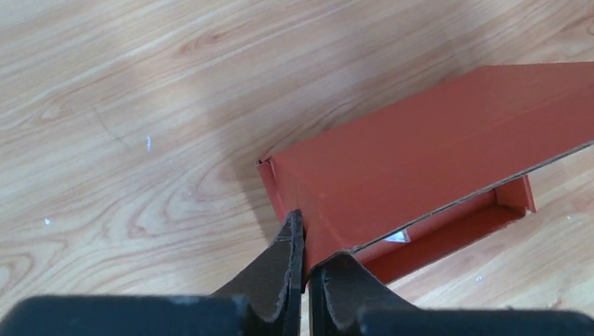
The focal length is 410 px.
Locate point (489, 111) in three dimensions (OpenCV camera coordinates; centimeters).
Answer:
(6.7, -2.0, 14.1)

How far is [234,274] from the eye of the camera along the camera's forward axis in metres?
0.226

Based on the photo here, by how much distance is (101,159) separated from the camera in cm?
21.0

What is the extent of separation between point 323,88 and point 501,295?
0.169 metres

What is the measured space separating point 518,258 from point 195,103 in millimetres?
212

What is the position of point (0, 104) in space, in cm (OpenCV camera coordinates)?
(-14.3, -3.0, 20.1)

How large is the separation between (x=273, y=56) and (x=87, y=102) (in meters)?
0.095

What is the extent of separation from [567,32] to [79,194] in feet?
0.936

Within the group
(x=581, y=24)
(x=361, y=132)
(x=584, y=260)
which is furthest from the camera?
(x=584, y=260)

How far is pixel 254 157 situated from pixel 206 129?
2.8 cm

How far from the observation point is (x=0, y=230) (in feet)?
0.682

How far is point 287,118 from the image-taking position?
219 mm

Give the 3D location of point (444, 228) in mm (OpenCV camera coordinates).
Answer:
(80, 33, 219)

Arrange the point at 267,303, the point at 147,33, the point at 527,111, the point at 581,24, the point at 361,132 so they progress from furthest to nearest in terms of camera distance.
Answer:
1. the point at 581,24
2. the point at 147,33
3. the point at 361,132
4. the point at 527,111
5. the point at 267,303

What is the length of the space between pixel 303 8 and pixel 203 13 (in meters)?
0.051

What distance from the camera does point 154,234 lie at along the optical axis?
21.8 centimetres

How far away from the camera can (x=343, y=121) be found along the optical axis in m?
0.223

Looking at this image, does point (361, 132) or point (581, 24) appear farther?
point (581, 24)

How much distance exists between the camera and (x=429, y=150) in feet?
0.410

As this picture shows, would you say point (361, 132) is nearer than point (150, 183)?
Yes

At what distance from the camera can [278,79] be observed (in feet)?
0.709

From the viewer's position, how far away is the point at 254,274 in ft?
0.293

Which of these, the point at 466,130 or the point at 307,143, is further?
the point at 307,143
